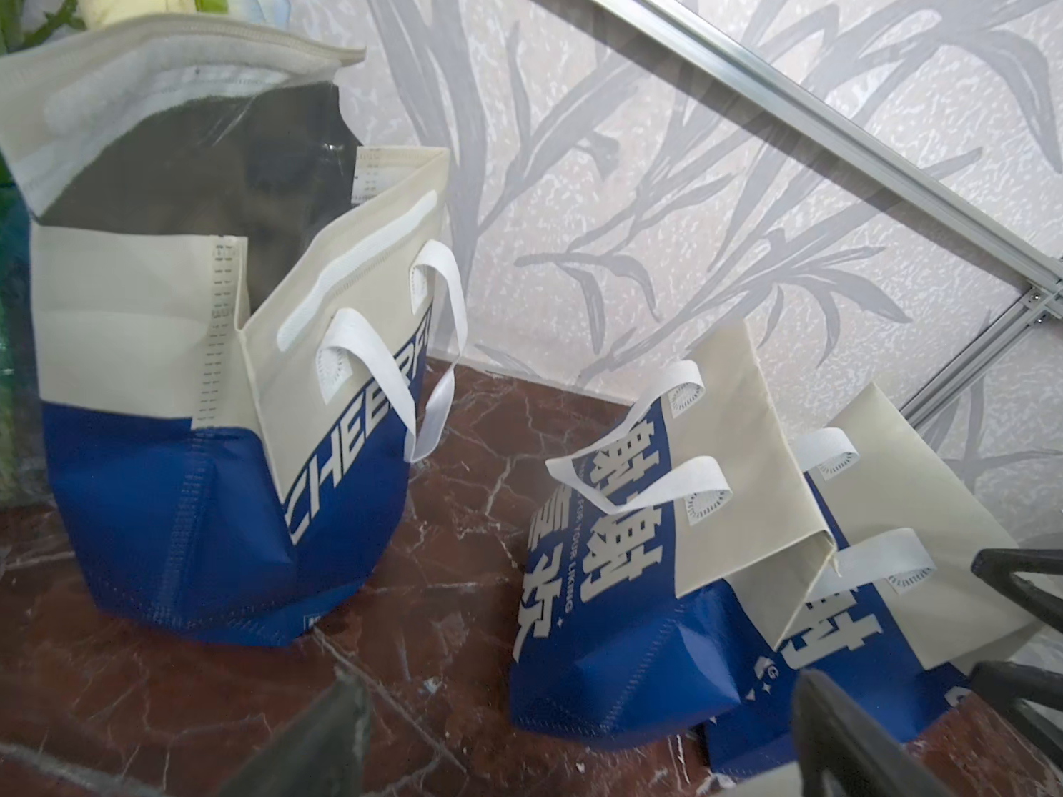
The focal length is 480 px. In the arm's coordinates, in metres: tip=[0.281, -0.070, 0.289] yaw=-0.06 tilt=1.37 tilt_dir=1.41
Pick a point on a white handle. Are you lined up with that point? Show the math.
White handle: pixel (699, 477)
Spot straight below the gripper: below the image
Error right in the image ≈ 0.097 m
Error up in the image ≈ 0.144 m
Image right, in the arm's axes = (cos(yaw), sin(yaw)) = (cos(-0.06), sin(-0.06)) = (0.998, -0.060)
Image up, in the arm's axes = (-sin(yaw), cos(yaw)) = (0.060, 0.998)
Move = error right × image right + error up × image up = 0.097 × (0.998, -0.060) + 0.144 × (0.060, 0.998) = (0.105, 0.138) m
Goal = tip + move = (0.281, -0.070) + (0.105, 0.138) = (0.386, 0.068) m
Distance to move = √(0.105² + 0.138²) = 0.173 m
Lined up (within 0.02 m)? 0.173 ≥ 0.02, so no
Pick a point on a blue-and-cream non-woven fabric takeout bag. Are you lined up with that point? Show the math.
Blue-and-cream non-woven fabric takeout bag: pixel (680, 537)
Spot straight below the gripper: below the image
Error right in the image ≈ 0.099 m
Error up in the image ≈ 0.126 m
Image right, in the arm's axes = (cos(yaw), sin(yaw)) = (cos(-0.06), sin(-0.06)) = (0.998, -0.060)
Image up, in the arm's axes = (-sin(yaw), cos(yaw)) = (0.060, 0.998)
Move = error right × image right + error up × image up = 0.099 × (0.998, -0.060) + 0.126 × (0.060, 0.998) = (0.106, 0.120) m
Goal = tip + move = (0.281, -0.070) + (0.106, 0.120) = (0.387, 0.050) m
Distance to move = √(0.106² + 0.120²) = 0.160 m
Lined up (within 0.02 m)? 0.160 ≥ 0.02, so no
